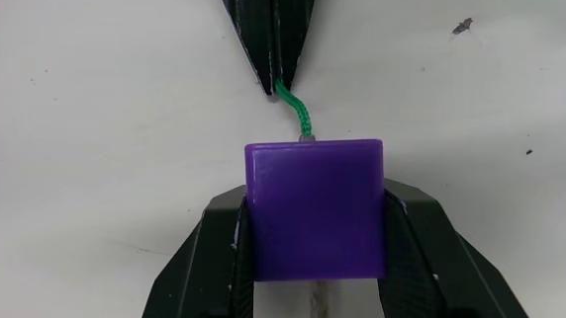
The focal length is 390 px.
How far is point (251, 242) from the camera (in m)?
0.08
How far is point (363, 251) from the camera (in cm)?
7.9
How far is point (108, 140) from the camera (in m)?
0.11
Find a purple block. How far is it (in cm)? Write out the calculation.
Pixel: (314, 192)
Endpoints: (313, 141), (317, 278)
Apparent size = √((317 − 313)² + (278 − 141)²) = 137 px
Actual size ≈ 2.8 cm
Distance from the camera = focal length × actual size ÷ apparent size = 390 × 2.8 ÷ 137 = 8.0 cm
